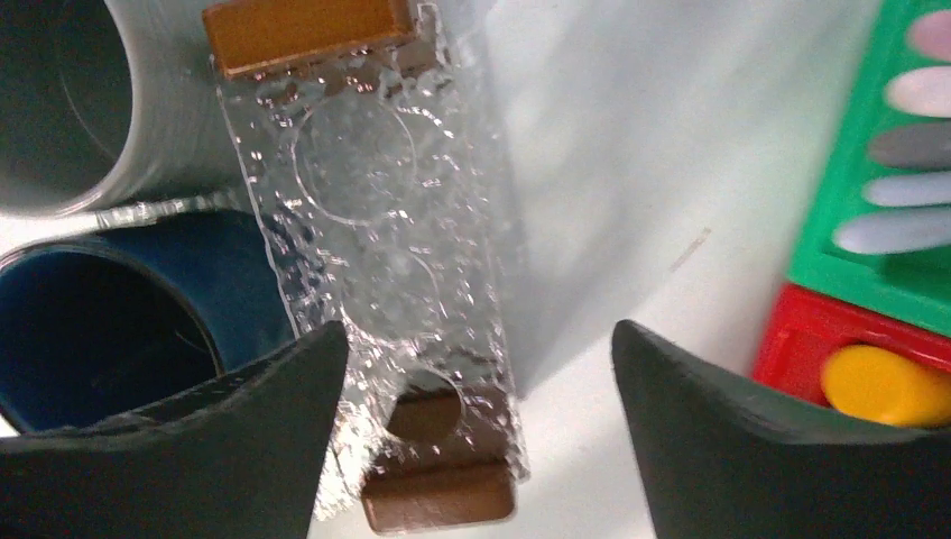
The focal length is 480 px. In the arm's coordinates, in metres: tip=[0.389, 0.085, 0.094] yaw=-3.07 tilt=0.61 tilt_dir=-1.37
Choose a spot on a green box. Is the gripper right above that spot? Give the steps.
Green box: pixel (896, 285)
Spot straight below the gripper: (482, 306)
Error right in the image ≈ 0.144 m
Error up in the image ≈ 0.008 m
Image right, in the arm's axes = (cos(yaw), sin(yaw)) = (cos(-3.07), sin(-3.07)) = (-0.997, -0.072)
Image up, in the arm's axes = (-sin(yaw), cos(yaw)) = (0.072, -0.997)
Move = error right * image right + error up * image up = 0.144 * (-0.997, -0.072) + 0.008 * (0.072, -0.997) = (-0.143, -0.018) m
New position = tip + move = (0.389, 0.085) + (-0.143, -0.018) = (0.246, 0.067) m
Distance to move = sqrt((-0.143)^2 + (-0.018)^2) = 0.144 m
Lined up (within 0.02 m)? 0.144 >= 0.02, so no
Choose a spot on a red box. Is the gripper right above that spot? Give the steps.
Red box: pixel (816, 325)
Spot straight below the gripper: (482, 306)
Error right in the image ≈ 0.127 m
Error up in the image ≈ -0.012 m
Image right, in the arm's axes = (cos(yaw), sin(yaw)) = (cos(-3.07), sin(-3.07)) = (-0.997, -0.072)
Image up, in the arm's axes = (-sin(yaw), cos(yaw)) = (0.072, -0.997)
Move = error right * image right + error up * image up = 0.127 * (-0.997, -0.072) + (-0.012) * (0.072, -0.997) = (-0.127, 0.003) m
New position = tip + move = (0.389, 0.085) + (-0.127, 0.003) = (0.262, 0.088) m
Distance to move = sqrt((-0.127)^2 + 0.003^2) = 0.127 m
Lined up (within 0.02 m)? 0.127 >= 0.02, so no
